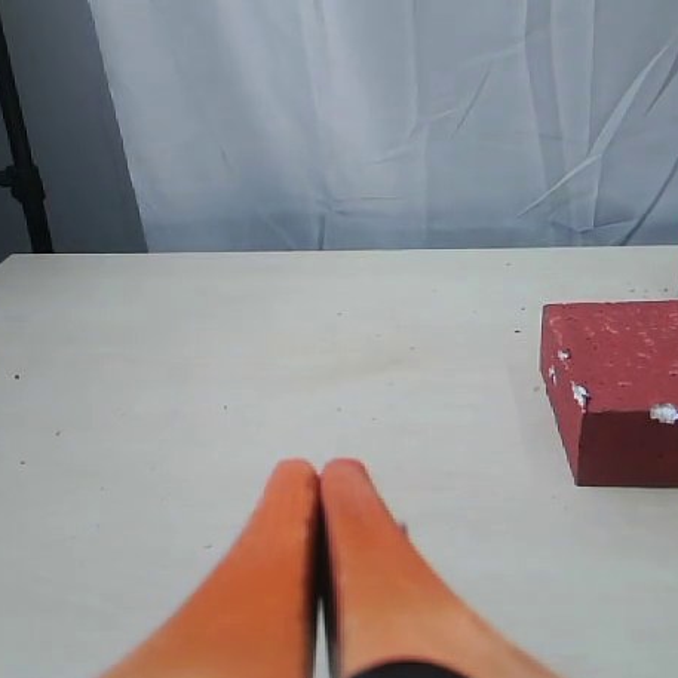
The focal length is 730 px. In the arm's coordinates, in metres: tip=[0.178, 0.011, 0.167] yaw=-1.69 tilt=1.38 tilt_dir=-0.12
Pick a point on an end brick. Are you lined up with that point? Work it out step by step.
End brick: pixel (669, 383)
Going straight down, the gripper lands: below the image
Offset right in the image: about 0.187 m
Offset up in the image: about 0.234 m
Image right, in the arm's axes = (cos(yaw), sin(yaw)) = (cos(-1.69), sin(-1.69)) = (-0.119, -0.993)
Image up, in the arm's axes = (-sin(yaw), cos(yaw)) = (0.993, -0.119)
Move = offset right * image right + offset up * image up = 0.187 * (-0.119, -0.993) + 0.234 * (0.993, -0.119) = (0.210, -0.214) m
New position = tip + move = (0.178, 0.011) + (0.210, -0.214) = (0.388, -0.203) m
Distance to move = sqrt(0.210^2 + (-0.214)^2) = 0.300 m
Lined up (within 0.02 m)? 0.300 >= 0.02, so no
